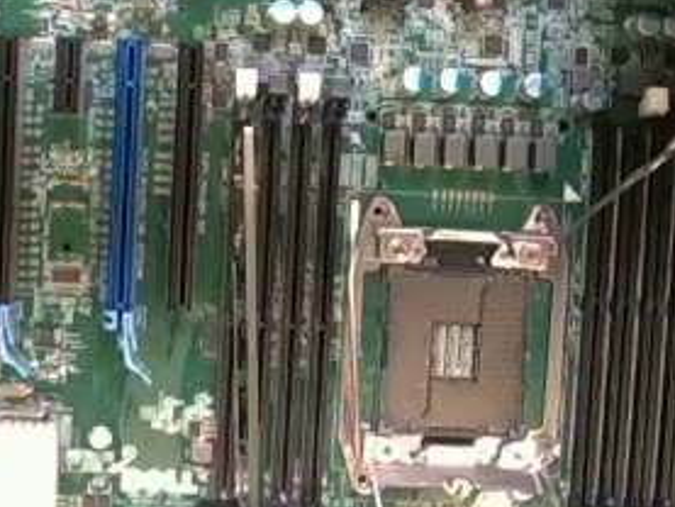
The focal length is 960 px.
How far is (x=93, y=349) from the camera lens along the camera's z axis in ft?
1.05

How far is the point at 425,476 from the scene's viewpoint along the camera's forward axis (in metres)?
0.33

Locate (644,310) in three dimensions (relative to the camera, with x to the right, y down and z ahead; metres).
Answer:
(0.103, 0.020, 0.351)

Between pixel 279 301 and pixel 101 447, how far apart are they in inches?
3.10

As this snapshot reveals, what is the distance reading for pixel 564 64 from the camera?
1.128ft

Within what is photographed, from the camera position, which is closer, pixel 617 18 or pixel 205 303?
pixel 205 303

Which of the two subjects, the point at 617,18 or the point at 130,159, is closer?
the point at 130,159

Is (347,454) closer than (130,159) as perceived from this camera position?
No

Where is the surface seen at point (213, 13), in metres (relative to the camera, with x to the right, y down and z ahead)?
(-0.042, -0.081, 0.322)

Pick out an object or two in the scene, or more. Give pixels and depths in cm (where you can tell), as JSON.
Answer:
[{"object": "motherboard", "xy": [52, 320], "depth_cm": 31.7}, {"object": "ram", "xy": [247, 244]}]

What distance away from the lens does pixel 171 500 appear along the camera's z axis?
32.5 centimetres

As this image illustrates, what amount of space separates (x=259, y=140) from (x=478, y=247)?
8.4 centimetres

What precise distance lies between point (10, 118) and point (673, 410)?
0.25 m

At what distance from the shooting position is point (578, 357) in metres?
0.35

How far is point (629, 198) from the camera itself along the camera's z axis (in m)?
0.35

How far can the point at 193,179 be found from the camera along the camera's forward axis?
31.7cm

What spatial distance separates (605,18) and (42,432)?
9.36 inches

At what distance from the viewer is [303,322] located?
330 mm
